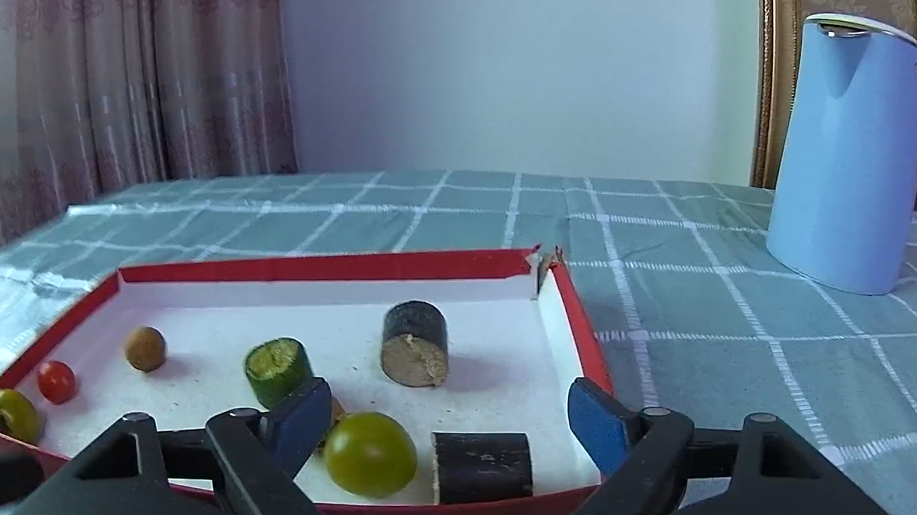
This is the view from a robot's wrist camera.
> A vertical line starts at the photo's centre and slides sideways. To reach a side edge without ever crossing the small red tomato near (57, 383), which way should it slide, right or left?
right
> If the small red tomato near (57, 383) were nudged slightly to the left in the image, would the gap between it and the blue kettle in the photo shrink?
no
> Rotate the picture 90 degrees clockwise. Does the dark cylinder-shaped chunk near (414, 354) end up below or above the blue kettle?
above
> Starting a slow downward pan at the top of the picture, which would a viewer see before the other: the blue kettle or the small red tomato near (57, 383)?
the blue kettle
